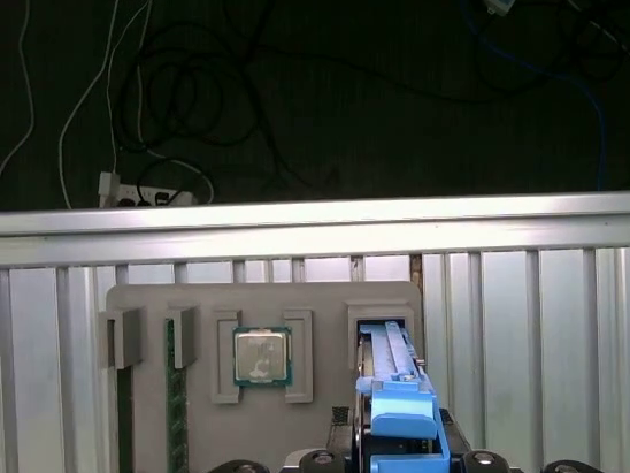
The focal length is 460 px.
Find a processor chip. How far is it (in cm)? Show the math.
Position in the image: (261, 356)
Edge pixels: (232, 356), (291, 356)
Apparent size = 291 - 232 = 59 px
True size ≈ 3.7 cm
Depth = focal length * true size / apparent size = 460 * 3.7 / 59 = 28.8 cm
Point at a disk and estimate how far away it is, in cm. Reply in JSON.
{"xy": [400, 422], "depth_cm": 12.7}
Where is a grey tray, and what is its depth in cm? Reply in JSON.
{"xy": [323, 305], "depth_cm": 29.9}
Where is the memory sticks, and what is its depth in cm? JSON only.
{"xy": [175, 401], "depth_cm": 28.1}
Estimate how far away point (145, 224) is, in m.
0.305
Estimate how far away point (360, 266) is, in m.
0.309
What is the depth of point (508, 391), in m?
0.311
